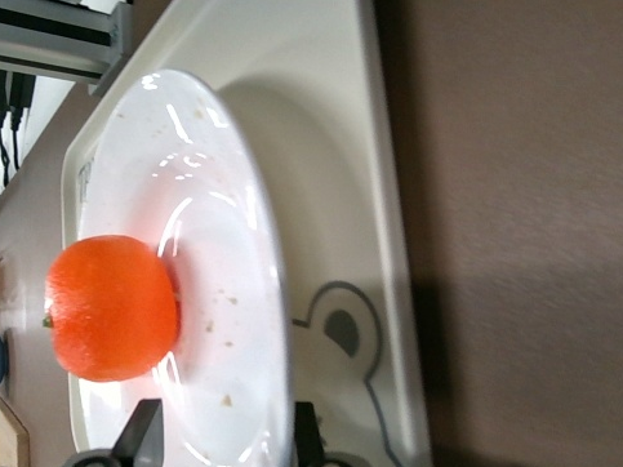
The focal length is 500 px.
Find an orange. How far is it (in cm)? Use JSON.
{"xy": [108, 290], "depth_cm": 23.3}
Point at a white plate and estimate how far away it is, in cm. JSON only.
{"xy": [174, 182], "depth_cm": 24.7}
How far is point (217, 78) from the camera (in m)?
0.236
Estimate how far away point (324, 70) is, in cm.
17.5
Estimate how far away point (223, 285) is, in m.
0.220
